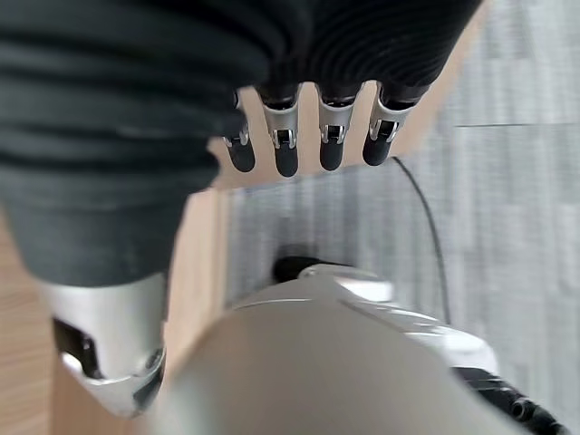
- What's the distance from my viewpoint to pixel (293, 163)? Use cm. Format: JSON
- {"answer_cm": 18.7}
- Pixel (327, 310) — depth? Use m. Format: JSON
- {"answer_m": 0.194}
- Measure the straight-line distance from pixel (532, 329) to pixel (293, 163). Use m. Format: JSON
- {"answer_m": 0.669}
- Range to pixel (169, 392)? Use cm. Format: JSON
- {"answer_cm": 13.9}
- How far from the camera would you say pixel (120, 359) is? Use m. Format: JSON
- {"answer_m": 0.071}
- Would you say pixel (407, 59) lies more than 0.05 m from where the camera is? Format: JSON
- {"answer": true}
